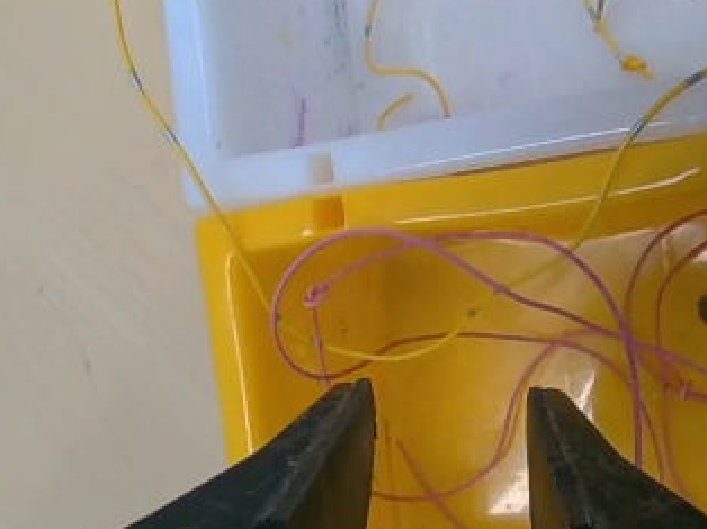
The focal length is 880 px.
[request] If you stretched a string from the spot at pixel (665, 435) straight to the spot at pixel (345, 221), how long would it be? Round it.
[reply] Best guess: 11cm.
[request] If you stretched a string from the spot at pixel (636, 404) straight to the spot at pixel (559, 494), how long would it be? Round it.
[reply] Best guess: 15cm.
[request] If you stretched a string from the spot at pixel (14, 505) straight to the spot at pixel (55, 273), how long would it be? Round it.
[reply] Best guess: 9cm.
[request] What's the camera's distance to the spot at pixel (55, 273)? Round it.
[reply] It's about 33cm away.
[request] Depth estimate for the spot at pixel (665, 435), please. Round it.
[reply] I'd say 23cm.
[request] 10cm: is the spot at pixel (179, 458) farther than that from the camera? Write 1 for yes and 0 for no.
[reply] 1
